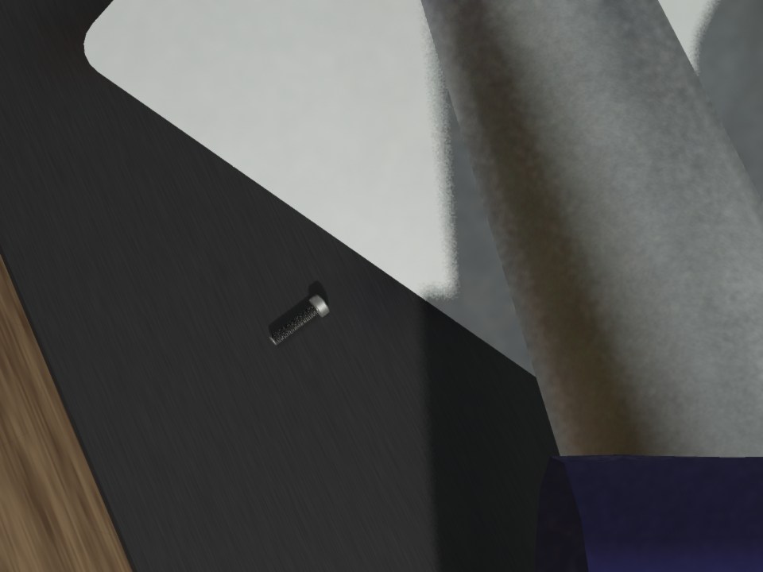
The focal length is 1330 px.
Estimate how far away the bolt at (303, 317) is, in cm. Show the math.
True size ≈ 2.7 cm
Endpoints: (272, 341), (324, 302)
Apparent size = √((324 - 272)² + (341 - 302)²) = 65 px
Depth = focal length · true size / apparent size = 1330 · 2.7 / 65 = 55.2 cm
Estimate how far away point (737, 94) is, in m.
0.602
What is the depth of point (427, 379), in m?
0.562
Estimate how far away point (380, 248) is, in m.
0.579
